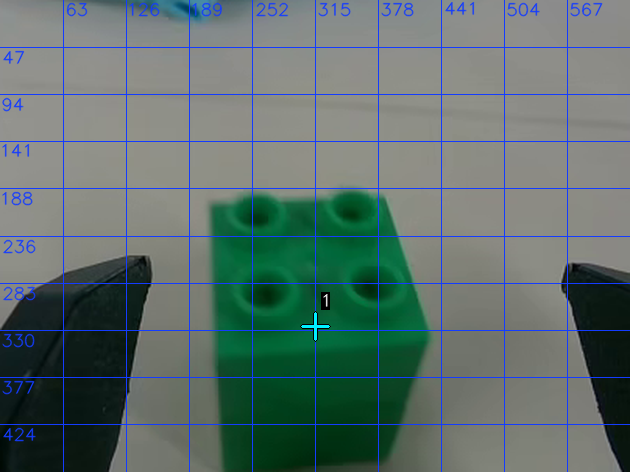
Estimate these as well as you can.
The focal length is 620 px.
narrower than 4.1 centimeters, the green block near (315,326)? Yes
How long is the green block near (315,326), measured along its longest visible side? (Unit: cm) 4.8 centimeters
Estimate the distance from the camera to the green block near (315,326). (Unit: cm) 8.9 centimeters
